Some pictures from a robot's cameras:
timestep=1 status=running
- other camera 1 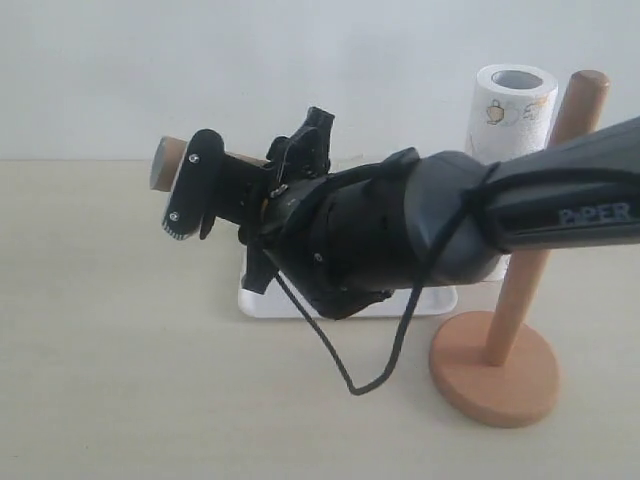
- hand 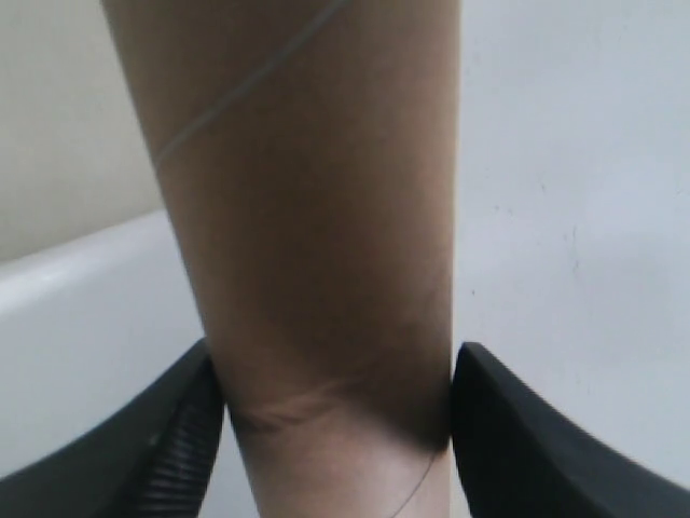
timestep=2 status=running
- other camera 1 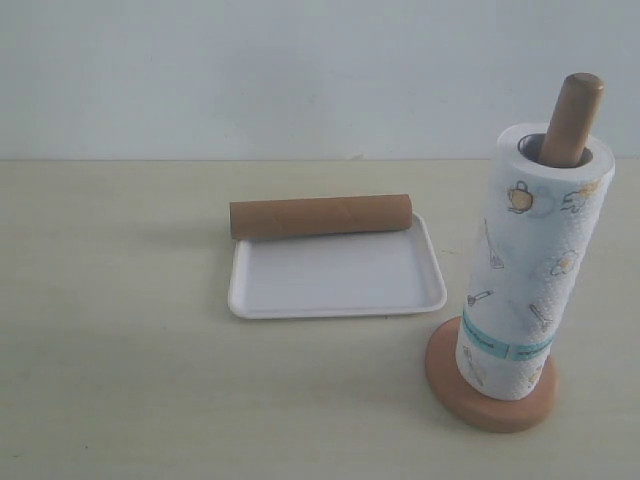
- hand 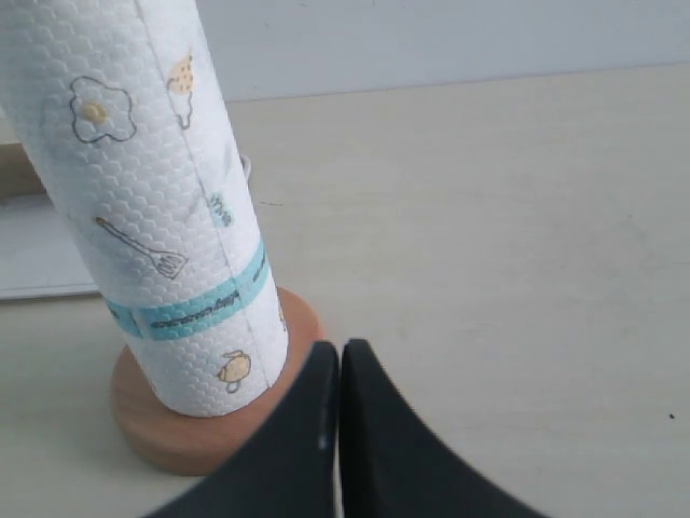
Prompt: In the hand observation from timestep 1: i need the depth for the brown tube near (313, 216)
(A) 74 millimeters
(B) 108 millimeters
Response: A

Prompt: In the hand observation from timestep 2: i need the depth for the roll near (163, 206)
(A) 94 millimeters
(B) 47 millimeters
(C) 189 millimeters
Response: C

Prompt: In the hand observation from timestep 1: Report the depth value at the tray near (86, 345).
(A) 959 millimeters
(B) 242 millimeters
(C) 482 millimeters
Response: B

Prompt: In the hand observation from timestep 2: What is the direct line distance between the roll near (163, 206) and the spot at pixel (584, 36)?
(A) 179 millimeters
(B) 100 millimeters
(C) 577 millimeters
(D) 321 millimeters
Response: C

